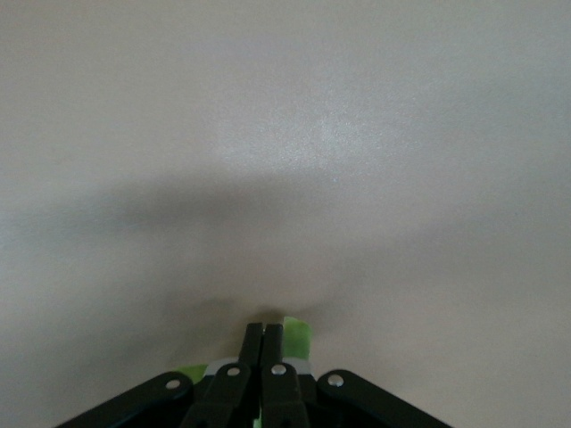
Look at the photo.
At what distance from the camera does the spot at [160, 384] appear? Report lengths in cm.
about 10.8 centimetres
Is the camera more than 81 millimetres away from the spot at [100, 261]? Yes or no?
yes
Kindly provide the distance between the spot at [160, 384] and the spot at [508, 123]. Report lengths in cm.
about 20.7 centimetres
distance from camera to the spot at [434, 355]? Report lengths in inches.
about 8.0 inches
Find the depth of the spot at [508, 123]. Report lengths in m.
about 0.186 metres
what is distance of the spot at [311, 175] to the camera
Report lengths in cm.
about 18.2 centimetres
